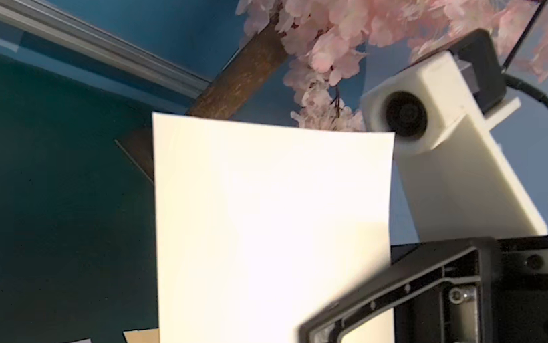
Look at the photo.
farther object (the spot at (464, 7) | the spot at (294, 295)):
spot at (464, 7)
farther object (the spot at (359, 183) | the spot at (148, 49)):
spot at (148, 49)
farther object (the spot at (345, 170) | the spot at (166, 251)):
spot at (345, 170)
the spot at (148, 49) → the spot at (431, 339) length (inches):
26.7
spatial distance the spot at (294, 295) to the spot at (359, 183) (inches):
2.0
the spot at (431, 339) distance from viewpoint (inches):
7.7
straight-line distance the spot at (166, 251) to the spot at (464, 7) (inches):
17.8
